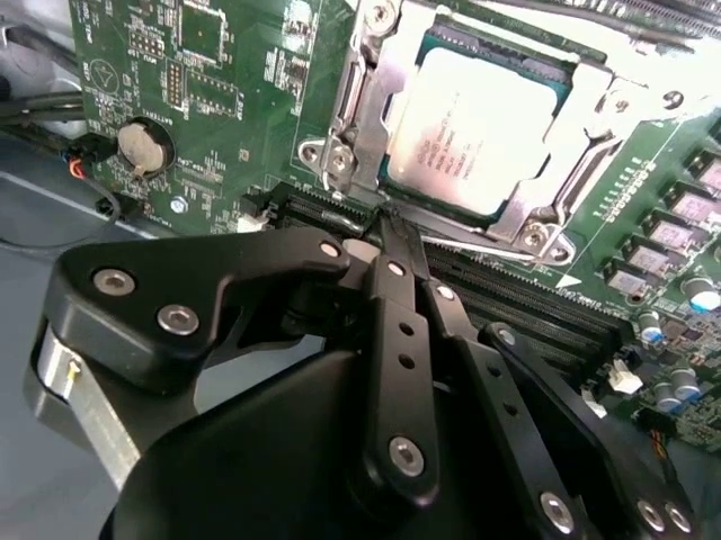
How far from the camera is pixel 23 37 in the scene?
18.5cm

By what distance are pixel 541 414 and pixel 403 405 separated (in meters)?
0.047

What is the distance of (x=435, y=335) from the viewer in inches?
4.36

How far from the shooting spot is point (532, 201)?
14.2cm

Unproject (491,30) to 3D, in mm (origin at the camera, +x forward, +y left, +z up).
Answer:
(119, -36, 63)

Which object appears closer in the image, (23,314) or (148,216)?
(23,314)

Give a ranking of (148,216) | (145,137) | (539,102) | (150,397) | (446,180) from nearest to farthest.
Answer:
(150,397) < (539,102) < (446,180) < (145,137) < (148,216)

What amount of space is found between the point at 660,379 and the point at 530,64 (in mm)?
135

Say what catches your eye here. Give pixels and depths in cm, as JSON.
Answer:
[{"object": "green motherboard", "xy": [193, 66], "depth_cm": 15.5}, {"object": "cpu", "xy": [473, 131], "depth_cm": 13.2}, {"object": "coin battery", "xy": [144, 144], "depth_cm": 17.3}]

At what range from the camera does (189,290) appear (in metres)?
0.081

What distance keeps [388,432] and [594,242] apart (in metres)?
0.117

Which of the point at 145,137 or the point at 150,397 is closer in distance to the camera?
the point at 150,397

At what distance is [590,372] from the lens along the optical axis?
6.63 inches

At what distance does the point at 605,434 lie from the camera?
0.096 m

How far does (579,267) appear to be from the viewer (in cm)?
15.7

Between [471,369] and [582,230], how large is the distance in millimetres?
82

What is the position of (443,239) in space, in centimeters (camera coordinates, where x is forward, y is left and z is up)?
(16.6, -3.1, 1.0)

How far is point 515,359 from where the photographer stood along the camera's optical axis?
0.114 meters
